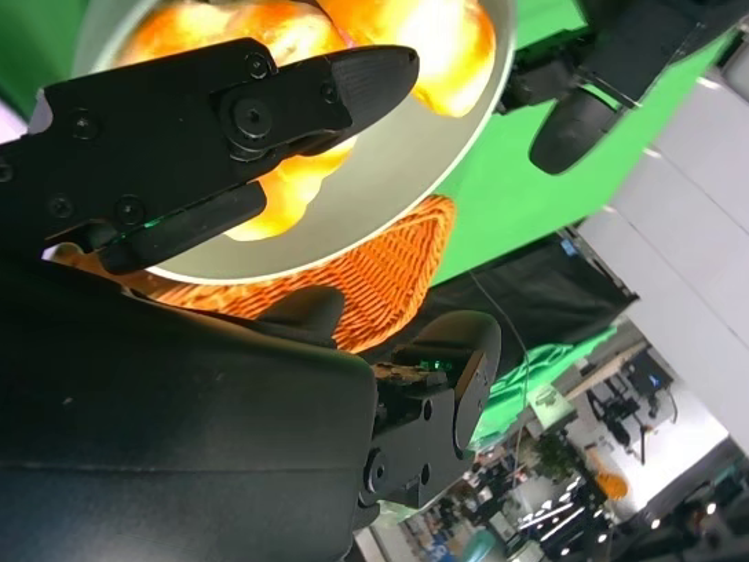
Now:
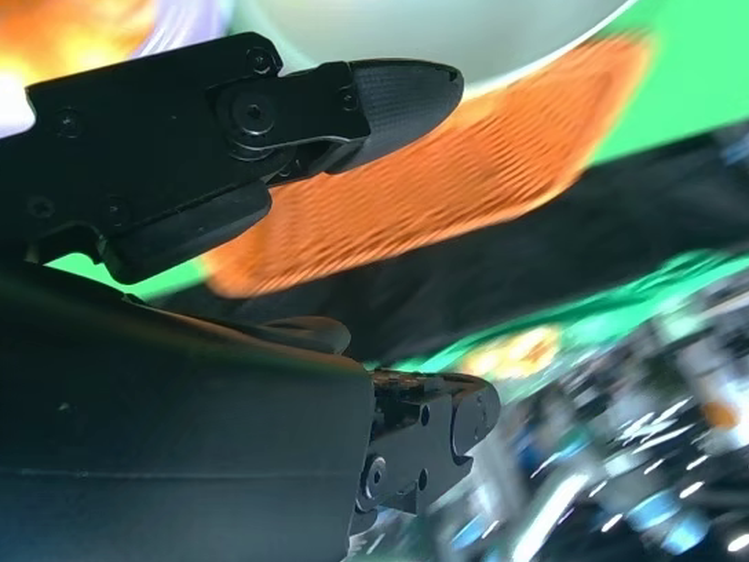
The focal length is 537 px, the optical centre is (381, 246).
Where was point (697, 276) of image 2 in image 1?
[557, 361]
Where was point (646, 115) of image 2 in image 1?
[480, 235]
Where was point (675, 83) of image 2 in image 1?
[497, 209]
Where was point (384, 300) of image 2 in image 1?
hidden
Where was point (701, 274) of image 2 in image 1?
[561, 359]
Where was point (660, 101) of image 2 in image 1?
[489, 223]
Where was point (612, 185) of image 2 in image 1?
[471, 289]
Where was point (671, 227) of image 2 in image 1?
[527, 321]
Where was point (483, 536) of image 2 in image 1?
out of view
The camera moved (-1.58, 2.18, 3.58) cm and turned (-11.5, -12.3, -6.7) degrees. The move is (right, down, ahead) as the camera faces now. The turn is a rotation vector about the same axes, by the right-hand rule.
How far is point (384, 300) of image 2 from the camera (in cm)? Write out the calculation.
Same point in image 1: hidden, so can't triangulate
Depth by eye ≈ 94.0 cm
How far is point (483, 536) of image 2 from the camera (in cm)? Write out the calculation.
Same point in image 1: out of view, so can't triangulate
Depth by eye ≈ 151.2 cm
